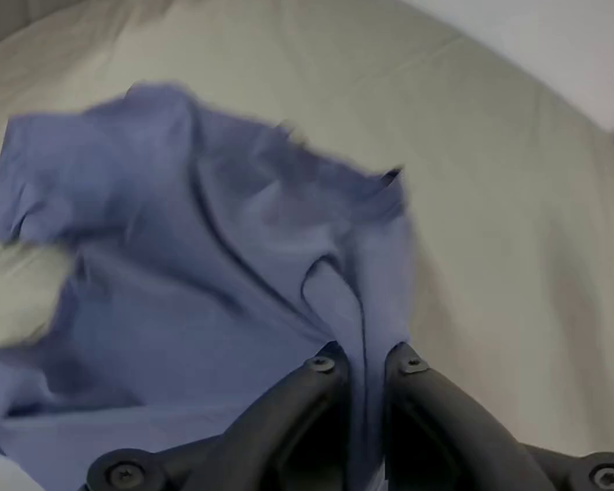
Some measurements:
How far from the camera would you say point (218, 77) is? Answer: around 362 mm
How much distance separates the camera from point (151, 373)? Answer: around 187 mm
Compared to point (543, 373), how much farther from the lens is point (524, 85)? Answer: around 412 mm
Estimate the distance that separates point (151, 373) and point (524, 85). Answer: around 967 mm
